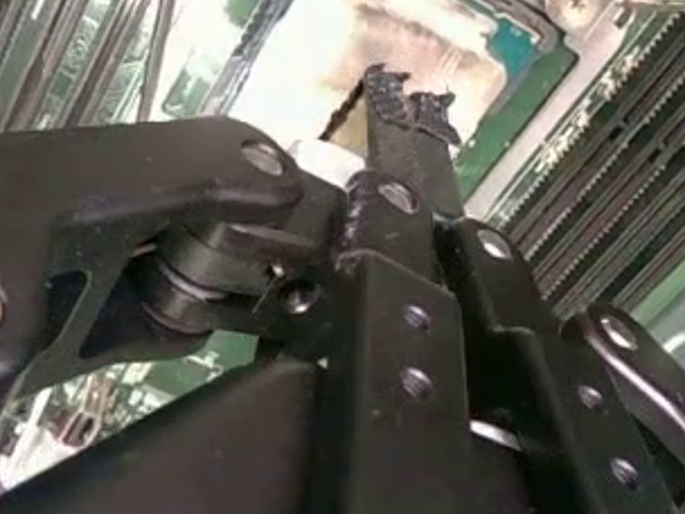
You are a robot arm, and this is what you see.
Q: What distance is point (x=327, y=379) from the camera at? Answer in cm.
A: The depth is 8.4 cm.
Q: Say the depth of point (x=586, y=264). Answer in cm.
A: Estimated at 20.0 cm.
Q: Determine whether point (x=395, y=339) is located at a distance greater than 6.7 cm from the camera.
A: yes
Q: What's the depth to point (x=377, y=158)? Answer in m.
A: Somewhere near 0.137 m.
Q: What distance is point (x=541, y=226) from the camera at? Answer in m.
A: Somewhere near 0.194 m.
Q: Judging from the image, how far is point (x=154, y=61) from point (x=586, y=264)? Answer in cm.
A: roughly 10.3 cm
